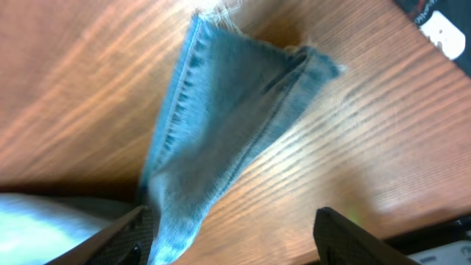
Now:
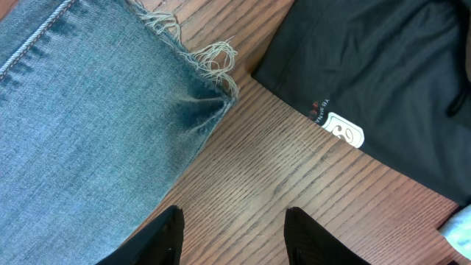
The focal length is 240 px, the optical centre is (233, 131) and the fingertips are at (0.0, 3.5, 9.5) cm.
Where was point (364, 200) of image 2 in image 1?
[435, 120]
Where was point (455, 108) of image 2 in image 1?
out of view
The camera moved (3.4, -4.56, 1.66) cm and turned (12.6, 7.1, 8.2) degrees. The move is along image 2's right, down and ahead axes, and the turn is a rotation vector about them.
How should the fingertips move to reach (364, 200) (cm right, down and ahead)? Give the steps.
Match in image 1: (435, 120)
Lens distortion: small
Corrected for the turn = (435, 120) rotated by (-12.6, -7.1, -8.2) degrees = (389, 147)
Disparity in y = 147 - 200 = -53 px
Pixels from centre = 147 - 131 = 16 px
Depth = (focal length * move down - pixels from centre * move ahead) / disparity = (240 * (-4.56) - 16 * 1.66) / (-53) = (-1094.4 - 26.56) / (-53) = -1120.96 / (-53) = 21.2 cm
Right of the camera: about 11.8 cm
Down from the camera: about 6.1 cm
From the fingertips = (right, down, depth) - fingertips = (11.8, 6.1, 21.2) - (0.0, 3.5, 9.5) = (11.8, 2.6, 11.7) cm
Between the fingers? no
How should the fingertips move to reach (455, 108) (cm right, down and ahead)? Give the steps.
Match in image 1: out of view, so can't triangulate
Depth: about 17.7 cm
Right of the camera: about 16.7 cm
Down from the camera: about -1.7 cm
From the fingertips = (right, down, depth) - fingertips = (16.7, -1.7, 17.7) - (0.0, 3.5, 9.5) = (16.7, -5.2, 8.2) cm
Between the fingers? no
